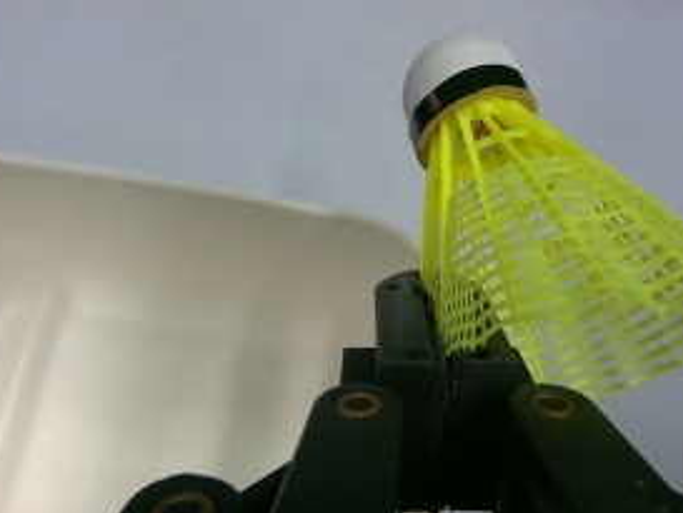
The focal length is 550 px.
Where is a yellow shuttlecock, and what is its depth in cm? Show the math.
Position in the image: (566, 266)
Endpoints: (453, 351), (612, 169)
Size in the image = sqrt((612 - 453)**2 + (351 - 169)**2) = 242 px
Actual size ~ 4.1 cm
Depth = focal length * actual size / size in the image = 550 * 4.1 / 242 = 9.3 cm
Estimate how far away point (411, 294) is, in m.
0.109
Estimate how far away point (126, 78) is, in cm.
35.1
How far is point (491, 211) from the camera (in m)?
0.090
